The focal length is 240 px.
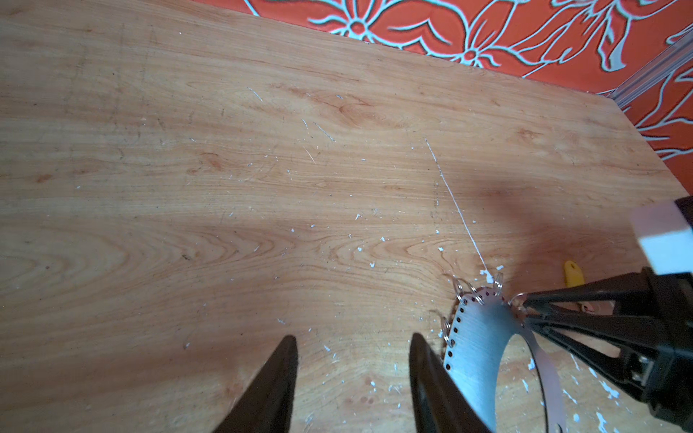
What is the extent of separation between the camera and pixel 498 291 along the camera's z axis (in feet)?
0.822

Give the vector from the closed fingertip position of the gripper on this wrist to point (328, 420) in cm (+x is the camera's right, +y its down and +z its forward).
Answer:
(-1.6, 8.6, 7.3)

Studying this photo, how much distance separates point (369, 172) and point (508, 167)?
218 millimetres

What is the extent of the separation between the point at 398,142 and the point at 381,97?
0.250 feet

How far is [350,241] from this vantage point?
0.231m

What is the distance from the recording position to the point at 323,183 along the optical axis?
0.253m

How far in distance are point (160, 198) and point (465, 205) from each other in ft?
1.017

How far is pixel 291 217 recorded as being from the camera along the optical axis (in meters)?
0.227

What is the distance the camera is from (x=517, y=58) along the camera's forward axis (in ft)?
1.636

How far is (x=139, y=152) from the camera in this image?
21.5 cm

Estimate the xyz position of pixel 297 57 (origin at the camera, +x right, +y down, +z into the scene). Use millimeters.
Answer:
(-75, -194, 334)

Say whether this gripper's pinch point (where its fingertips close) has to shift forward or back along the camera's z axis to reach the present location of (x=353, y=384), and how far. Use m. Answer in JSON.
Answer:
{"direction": "forward", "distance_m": 0.086}

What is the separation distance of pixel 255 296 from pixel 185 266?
0.057 meters

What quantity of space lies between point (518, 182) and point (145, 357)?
0.430 m

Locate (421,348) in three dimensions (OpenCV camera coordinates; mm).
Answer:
(24, 45, 83)

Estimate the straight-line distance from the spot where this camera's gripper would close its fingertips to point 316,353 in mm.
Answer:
106

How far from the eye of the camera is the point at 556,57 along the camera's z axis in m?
0.506

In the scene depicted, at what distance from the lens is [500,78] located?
0.468 m

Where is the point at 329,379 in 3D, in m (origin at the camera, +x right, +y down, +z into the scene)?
(-0.017, 0.118, 0.178)

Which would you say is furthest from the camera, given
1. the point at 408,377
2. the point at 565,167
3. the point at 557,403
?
the point at 565,167

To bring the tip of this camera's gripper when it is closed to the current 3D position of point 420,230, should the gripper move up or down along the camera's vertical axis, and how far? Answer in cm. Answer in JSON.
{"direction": "up", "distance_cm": 2.9}

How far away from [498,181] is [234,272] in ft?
1.094

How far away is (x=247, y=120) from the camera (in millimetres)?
263

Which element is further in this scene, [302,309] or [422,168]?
[422,168]

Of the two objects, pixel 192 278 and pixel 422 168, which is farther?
pixel 422 168

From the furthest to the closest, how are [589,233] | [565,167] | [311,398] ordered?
[565,167] > [589,233] > [311,398]

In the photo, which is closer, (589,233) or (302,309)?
(302,309)
